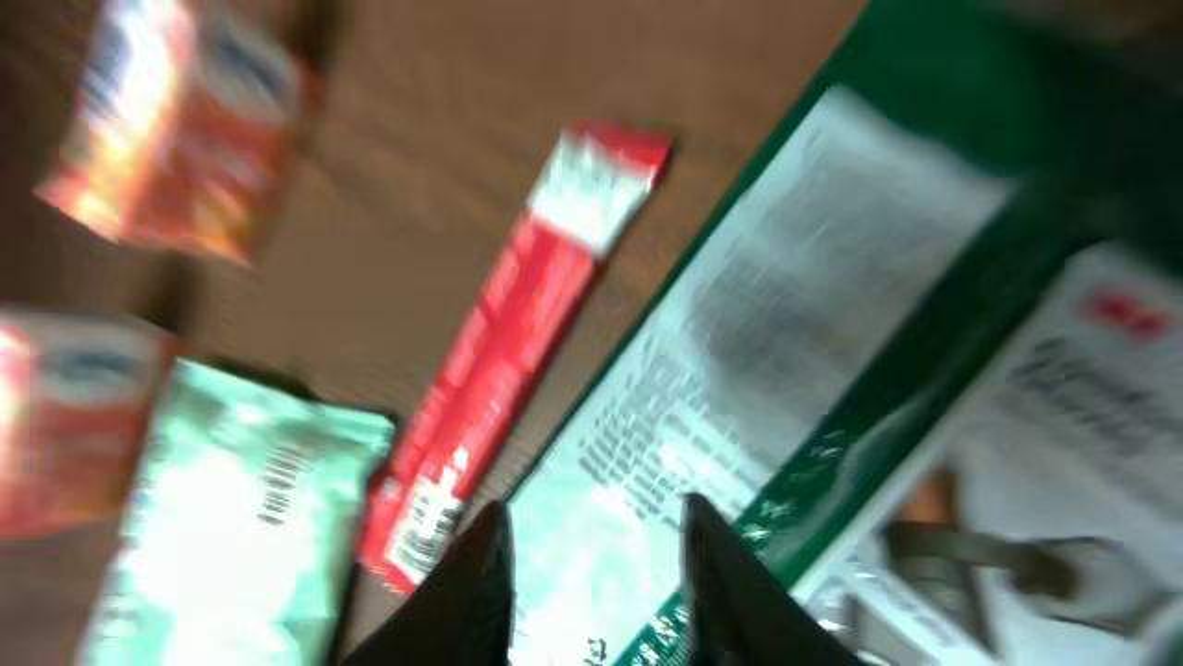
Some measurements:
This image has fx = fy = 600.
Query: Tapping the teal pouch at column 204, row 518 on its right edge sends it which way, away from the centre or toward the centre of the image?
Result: Away from the centre.
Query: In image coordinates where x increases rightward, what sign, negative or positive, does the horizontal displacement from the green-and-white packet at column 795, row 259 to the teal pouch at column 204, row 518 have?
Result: Negative.
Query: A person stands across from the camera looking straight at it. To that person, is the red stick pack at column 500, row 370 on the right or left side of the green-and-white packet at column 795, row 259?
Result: Right.
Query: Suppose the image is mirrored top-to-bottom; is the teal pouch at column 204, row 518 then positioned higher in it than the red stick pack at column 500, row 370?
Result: Yes.
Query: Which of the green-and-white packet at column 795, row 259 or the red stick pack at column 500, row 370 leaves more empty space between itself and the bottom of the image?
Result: The green-and-white packet.
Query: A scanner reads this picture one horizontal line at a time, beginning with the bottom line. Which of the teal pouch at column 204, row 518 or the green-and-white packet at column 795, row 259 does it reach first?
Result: The teal pouch.
